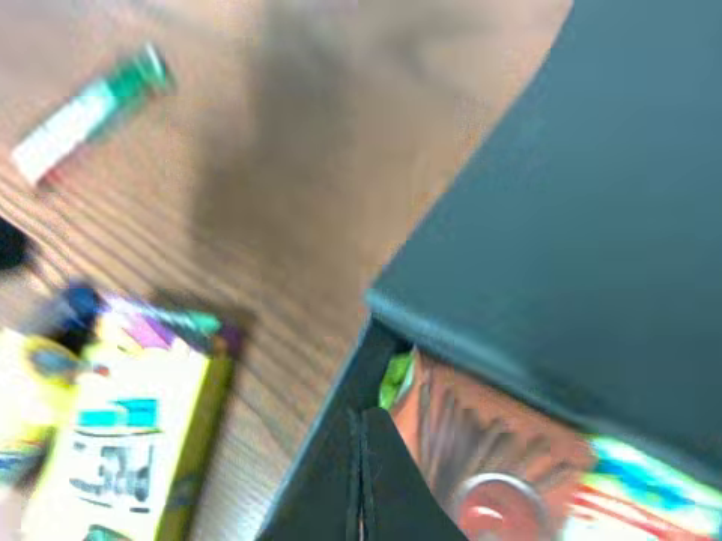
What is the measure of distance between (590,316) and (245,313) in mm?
187

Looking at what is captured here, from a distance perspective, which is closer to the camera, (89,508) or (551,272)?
(551,272)

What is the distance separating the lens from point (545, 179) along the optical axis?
0.21 metres

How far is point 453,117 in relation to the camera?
0.28 meters

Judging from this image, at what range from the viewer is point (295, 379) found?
261 millimetres

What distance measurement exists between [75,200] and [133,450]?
20.2cm

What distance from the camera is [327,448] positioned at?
0.07 meters

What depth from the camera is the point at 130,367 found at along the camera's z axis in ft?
0.86

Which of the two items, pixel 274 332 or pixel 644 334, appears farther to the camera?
pixel 274 332

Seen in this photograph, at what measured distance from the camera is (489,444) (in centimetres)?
17.7

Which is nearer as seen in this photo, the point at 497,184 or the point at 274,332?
the point at 497,184

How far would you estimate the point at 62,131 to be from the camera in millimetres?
383

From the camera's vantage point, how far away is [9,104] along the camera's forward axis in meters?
0.42

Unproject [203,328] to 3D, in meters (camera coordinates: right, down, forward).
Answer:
(-0.084, 0.031, 0.259)

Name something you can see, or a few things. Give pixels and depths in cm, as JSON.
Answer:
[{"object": "lid", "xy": [659, 211], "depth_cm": 19.2}, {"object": "green-white tube", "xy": [87, 111], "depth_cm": 38.0}]

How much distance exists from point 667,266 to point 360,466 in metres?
0.15

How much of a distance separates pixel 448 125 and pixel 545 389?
172 millimetres

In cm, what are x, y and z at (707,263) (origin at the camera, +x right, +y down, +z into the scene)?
(12.3, -0.2, 17.4)
